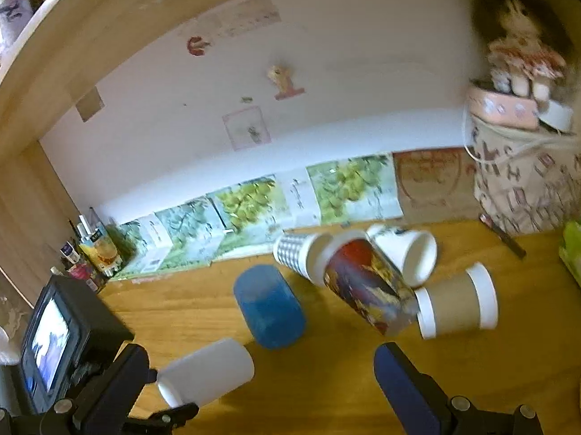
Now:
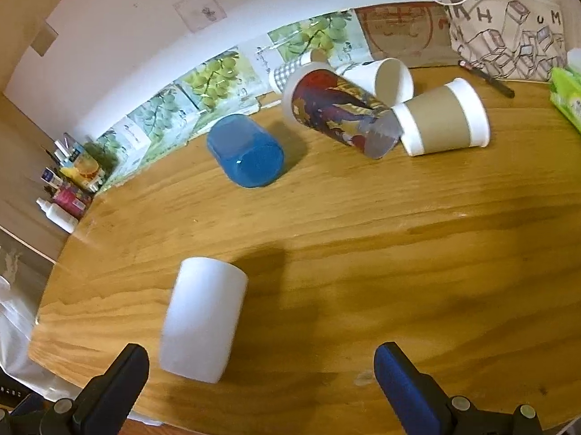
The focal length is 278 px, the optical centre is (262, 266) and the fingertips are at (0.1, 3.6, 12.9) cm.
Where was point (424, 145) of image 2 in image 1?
[437, 330]
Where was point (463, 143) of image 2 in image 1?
[472, 327]
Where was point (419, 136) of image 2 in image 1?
[434, 322]
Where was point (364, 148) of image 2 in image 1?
[384, 333]
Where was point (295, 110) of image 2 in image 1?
[326, 278]
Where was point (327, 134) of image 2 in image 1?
[352, 308]
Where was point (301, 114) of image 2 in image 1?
[331, 283]
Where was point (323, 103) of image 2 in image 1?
[355, 282]
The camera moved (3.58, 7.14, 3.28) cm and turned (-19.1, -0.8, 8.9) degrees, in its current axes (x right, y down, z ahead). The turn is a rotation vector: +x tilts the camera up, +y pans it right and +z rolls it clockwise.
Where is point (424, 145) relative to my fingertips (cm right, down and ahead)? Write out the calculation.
Match in image 1: (437, 330)
Lens distortion: too large to triangulate
Depth by eye ≈ 20.6 cm
Right of the camera ≈ 14.9 cm
Down from the camera ≈ -11.1 cm
Offset = (right, down, depth) - fingertips = (14.9, -11.1, 20.6) - (0.1, 3.6, 12.9) = (14.8, -14.7, 7.7) cm
If I closed now, would that point be between the fingertips? no
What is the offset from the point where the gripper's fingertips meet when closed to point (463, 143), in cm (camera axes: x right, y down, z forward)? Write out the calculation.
Match in image 1: (472, 327)
Lens distortion: too large to triangulate
Depth by eye ≈ 18.9 cm
Right of the camera ≈ 18.7 cm
Down from the camera ≈ -11.5 cm
Offset = (right, down, depth) - fingertips = (18.7, -11.5, 18.9) - (0.1, 3.6, 12.9) = (18.6, -15.1, 6.0) cm
If I closed now, would that point be between the fingertips? no
